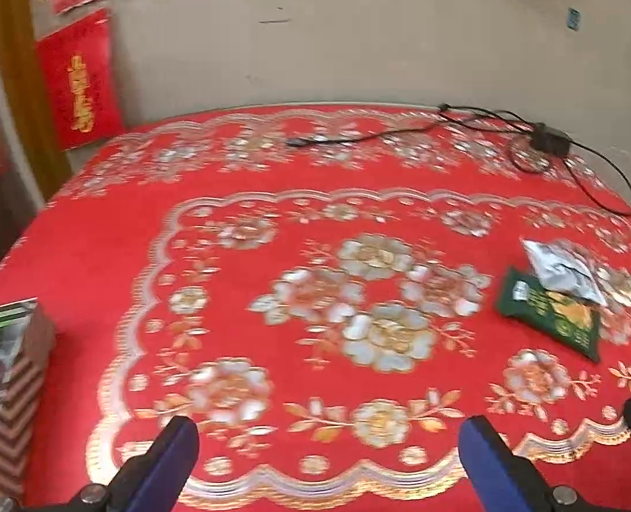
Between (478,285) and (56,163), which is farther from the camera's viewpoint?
(56,163)

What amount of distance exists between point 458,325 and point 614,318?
16.0 centimetres

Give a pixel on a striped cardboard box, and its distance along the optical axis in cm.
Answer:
[22,385], 16.0 cm

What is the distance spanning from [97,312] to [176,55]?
1.632 ft

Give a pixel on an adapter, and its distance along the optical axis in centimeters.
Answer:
(547, 139), 46.7 centimeters

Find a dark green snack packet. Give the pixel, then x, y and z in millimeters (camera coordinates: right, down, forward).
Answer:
(551, 313), at (170, 34, 215)

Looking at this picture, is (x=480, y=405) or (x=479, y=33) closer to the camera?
(x=480, y=405)

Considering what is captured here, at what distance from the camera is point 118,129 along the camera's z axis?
0.557 m

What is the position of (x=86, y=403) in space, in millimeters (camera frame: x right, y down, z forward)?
(-147, 86, 177)

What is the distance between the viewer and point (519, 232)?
1.007ft

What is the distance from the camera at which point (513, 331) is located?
21.7 centimetres

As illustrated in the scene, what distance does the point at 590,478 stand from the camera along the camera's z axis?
131mm

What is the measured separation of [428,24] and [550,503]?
0.661 m

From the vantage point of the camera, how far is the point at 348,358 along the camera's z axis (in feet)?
0.670

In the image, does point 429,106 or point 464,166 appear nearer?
point 464,166

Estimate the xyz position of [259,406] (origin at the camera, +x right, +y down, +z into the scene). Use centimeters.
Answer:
(-3.1, 8.1, 18.0)

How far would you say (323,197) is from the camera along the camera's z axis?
340mm

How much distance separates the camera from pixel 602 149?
24.29 inches

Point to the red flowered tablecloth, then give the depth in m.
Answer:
(100, 269), 0.273 m

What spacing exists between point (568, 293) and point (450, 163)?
9.04 inches

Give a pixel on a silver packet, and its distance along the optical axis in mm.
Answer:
[562, 269], 230 mm

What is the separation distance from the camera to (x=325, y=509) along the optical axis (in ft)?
0.449
